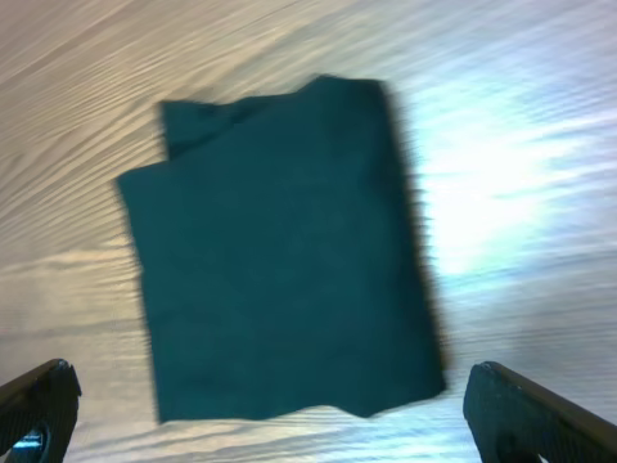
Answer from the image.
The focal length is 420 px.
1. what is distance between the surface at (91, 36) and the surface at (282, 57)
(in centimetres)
roughly 21.8 cm
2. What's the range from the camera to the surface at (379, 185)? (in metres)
roughly 0.225 m
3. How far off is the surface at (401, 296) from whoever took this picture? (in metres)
roughly 0.228 m
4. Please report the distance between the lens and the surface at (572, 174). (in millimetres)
roughly 238 mm
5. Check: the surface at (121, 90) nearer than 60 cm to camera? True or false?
true
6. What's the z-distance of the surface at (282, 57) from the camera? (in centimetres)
roughly 30.7 cm
